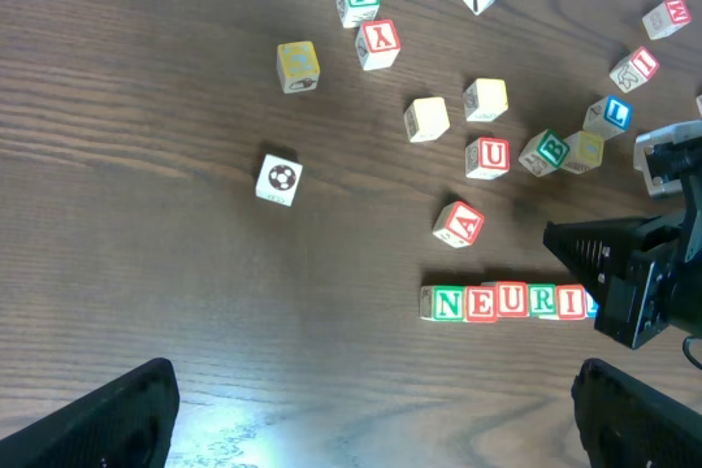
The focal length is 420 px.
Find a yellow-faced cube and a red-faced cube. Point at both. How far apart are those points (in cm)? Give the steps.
Yellow-faced cube: at (298, 66), depth ≈ 35.6 cm
Red-faced cube: at (489, 150), depth ≈ 39.0 cm
Offset across the image ≈ 18.2 cm
Depth offset = 39.0 - 35.6 = 3.4 cm
Distance = √(offset across the image² + depth offset²) = √(18.2² + 3.4²) = 18.5 cm
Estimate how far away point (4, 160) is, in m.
0.319
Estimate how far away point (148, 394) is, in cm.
8.7
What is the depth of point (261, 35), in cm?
38.4
